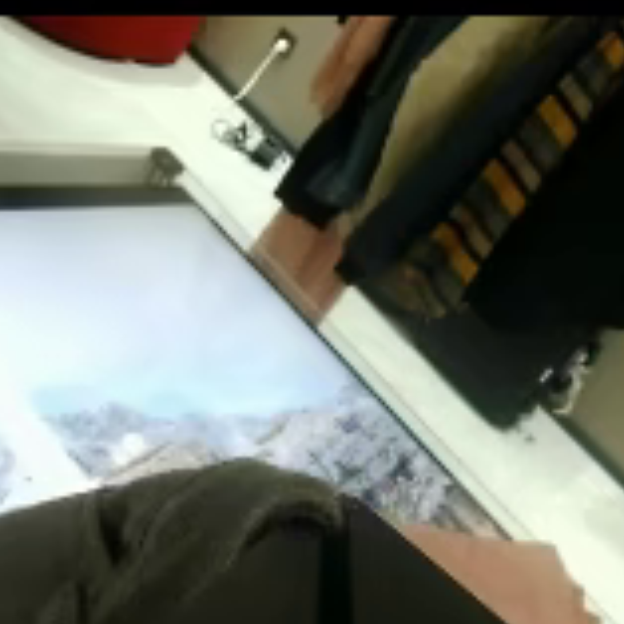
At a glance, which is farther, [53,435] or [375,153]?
[375,153]

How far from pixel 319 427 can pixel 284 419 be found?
4.9 centimetres

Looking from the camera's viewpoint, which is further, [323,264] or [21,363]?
[323,264]

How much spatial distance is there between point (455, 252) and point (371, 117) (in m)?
0.227

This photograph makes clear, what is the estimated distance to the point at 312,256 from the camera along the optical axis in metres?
1.456

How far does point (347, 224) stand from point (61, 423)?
2.193ft

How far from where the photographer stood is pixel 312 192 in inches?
57.92

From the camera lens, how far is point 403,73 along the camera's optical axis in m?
1.372

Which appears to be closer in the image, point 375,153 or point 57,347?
point 57,347

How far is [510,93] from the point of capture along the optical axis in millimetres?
1263

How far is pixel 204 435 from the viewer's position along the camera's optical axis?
0.976 metres

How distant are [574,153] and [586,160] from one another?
2.6cm

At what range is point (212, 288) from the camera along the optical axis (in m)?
1.208

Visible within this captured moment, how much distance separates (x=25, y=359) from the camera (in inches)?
36.22

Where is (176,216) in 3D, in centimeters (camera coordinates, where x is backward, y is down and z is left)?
(-130.1, -12.9, 18.3)

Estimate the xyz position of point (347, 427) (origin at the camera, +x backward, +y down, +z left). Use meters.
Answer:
(-1.127, 0.137, -0.042)

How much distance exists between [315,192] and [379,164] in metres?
0.141

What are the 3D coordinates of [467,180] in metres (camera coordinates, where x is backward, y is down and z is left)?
(-1.323, -0.180, -0.213)

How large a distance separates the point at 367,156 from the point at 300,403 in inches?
17.23

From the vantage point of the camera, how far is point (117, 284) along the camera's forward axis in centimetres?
110.2

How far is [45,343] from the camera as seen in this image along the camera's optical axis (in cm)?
95.5
